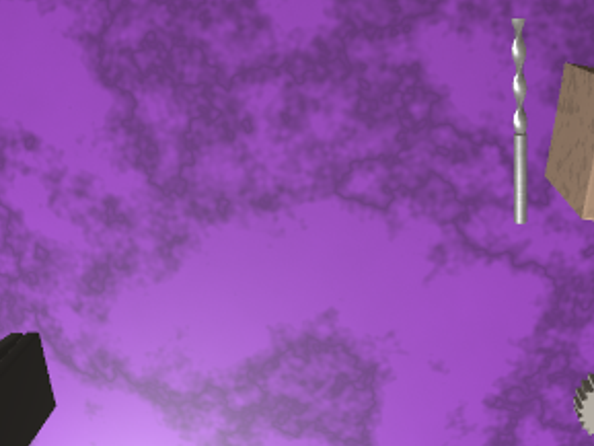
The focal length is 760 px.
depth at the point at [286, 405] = 297 mm.
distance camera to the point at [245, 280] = 283 mm.
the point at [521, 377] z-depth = 284 mm.
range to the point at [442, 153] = 261 mm.
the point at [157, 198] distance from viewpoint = 277 mm.
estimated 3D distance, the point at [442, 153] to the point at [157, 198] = 104 mm.
